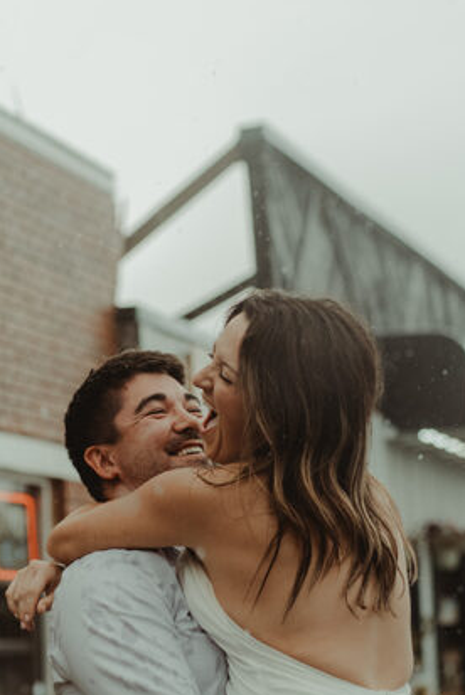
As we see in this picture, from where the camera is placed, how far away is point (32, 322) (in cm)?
1117

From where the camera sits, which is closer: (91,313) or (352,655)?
(352,655)

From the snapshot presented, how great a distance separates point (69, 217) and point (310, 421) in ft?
30.2

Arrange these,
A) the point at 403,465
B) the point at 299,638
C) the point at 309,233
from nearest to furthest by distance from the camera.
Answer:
1. the point at 299,638
2. the point at 309,233
3. the point at 403,465

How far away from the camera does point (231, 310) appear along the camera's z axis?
2602mm

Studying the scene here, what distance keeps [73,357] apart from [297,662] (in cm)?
924

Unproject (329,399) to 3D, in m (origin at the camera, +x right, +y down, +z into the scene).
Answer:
(0.12, 0.07, 2.54)

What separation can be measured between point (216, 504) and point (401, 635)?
0.32m

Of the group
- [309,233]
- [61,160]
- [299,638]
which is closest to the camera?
[299,638]

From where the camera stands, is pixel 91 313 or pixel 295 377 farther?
pixel 91 313

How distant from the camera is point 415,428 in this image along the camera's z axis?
1718 centimetres

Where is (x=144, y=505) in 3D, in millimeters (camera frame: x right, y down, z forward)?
(-117, 209, 2600)

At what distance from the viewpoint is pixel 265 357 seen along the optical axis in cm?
255

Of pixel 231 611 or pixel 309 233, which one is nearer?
pixel 231 611

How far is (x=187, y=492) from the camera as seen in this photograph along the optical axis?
255 cm

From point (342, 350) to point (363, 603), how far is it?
0.33m

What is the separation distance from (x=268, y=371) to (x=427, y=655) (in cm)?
1784

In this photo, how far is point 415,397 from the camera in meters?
16.4

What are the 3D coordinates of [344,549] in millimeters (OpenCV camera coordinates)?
(143, 259, 2522)

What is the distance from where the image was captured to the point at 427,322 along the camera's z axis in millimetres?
20160

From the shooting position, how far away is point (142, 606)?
258 cm

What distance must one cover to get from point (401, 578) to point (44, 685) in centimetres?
911

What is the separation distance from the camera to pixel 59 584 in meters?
2.71
